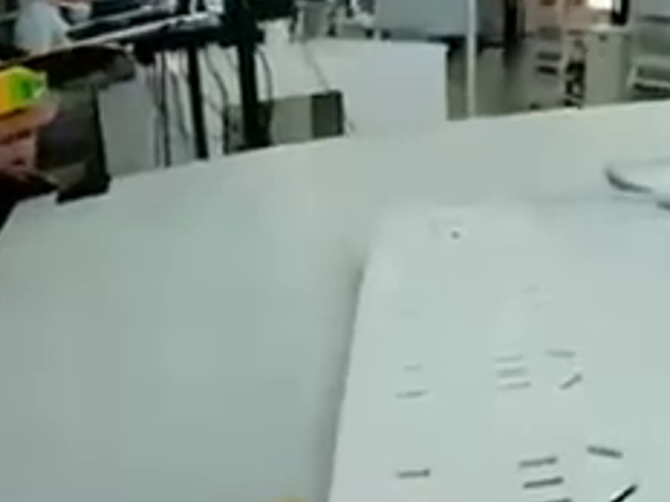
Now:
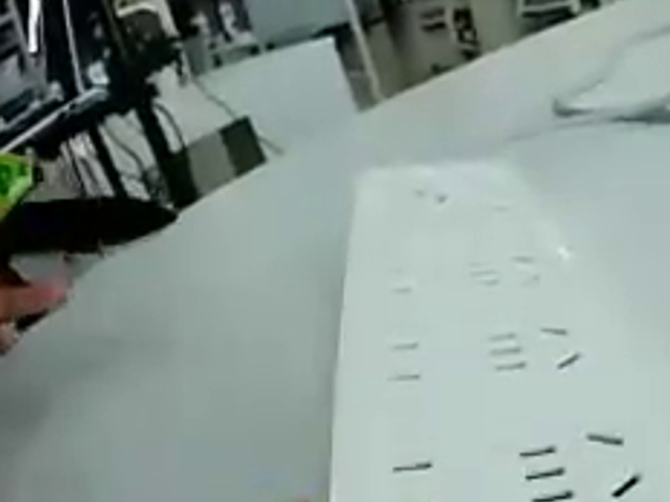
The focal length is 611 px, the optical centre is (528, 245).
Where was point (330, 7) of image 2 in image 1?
[454, 17]
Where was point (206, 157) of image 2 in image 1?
[290, 114]
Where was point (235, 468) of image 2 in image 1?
[190, 385]
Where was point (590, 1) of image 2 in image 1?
out of view
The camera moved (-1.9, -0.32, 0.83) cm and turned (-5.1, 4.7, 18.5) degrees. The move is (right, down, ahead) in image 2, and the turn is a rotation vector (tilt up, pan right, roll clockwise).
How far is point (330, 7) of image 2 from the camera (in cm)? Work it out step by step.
Same point in image 1: (454, 17)
Lens distortion: too large to triangulate
Depth ~ 217.7 cm
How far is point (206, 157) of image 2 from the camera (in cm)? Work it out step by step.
Same point in image 1: (290, 114)
Lens distortion: too large to triangulate
Depth ~ 165.0 cm
